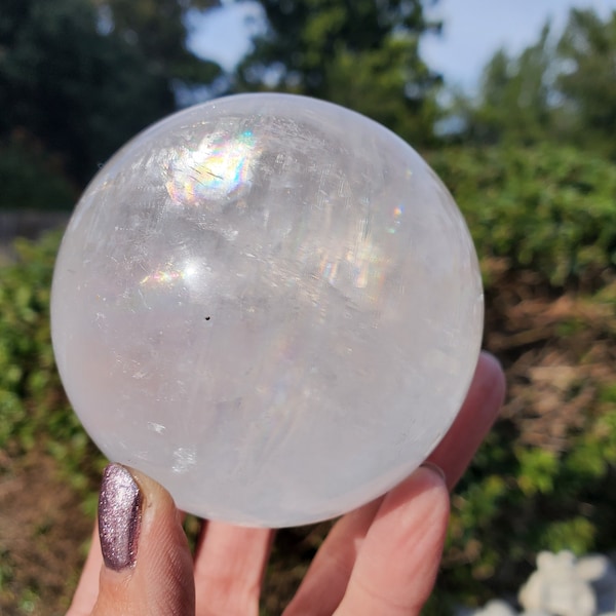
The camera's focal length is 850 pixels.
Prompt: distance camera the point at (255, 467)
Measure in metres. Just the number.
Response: 0.149

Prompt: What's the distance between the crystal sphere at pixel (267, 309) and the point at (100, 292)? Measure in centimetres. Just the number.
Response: 3.0

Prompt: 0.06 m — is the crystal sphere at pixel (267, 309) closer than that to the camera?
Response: no

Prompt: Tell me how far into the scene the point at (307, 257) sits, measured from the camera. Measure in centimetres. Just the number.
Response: 14.5

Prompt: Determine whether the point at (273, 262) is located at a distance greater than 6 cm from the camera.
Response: yes

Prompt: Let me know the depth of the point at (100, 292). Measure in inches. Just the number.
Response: 5.9

